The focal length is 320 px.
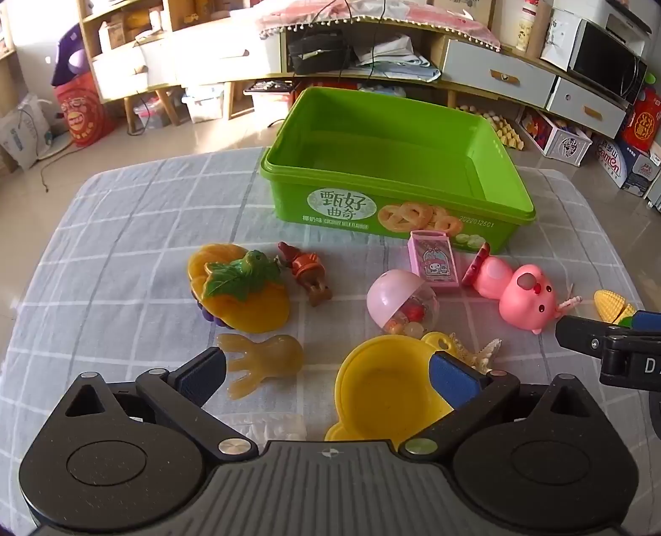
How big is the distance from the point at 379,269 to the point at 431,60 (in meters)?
1.096

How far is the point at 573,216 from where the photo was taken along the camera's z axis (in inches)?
13.91

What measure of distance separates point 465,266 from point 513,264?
6.2cm

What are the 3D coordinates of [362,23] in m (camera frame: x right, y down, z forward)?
(0.114, -0.878, 0.874)

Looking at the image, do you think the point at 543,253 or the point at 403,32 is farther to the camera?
the point at 403,32

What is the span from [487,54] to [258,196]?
1.045 m

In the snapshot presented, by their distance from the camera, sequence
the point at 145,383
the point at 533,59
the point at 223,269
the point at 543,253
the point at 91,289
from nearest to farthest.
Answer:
1. the point at 145,383
2. the point at 223,269
3. the point at 91,289
4. the point at 543,253
5. the point at 533,59

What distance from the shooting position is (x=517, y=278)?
223mm

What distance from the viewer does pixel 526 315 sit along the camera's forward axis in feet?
0.716

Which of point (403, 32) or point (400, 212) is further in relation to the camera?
point (403, 32)

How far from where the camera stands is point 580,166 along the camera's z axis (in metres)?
1.115

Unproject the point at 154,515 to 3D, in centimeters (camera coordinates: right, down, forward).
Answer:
(-2.9, 4.1, 3.4)

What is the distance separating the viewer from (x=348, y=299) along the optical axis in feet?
0.839

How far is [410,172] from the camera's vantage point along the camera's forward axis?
0.371 metres

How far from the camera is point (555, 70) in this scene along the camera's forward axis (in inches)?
31.85

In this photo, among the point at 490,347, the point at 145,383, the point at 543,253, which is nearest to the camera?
the point at 145,383

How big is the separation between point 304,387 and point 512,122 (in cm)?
160.8

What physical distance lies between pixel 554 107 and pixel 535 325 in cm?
124.7

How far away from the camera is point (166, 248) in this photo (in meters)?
0.285

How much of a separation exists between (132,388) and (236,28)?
112.0cm

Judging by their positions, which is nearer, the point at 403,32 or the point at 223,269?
the point at 223,269

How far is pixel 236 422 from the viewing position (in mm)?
192

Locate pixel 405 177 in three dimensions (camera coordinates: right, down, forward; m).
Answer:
(0.091, -0.109, 0.363)
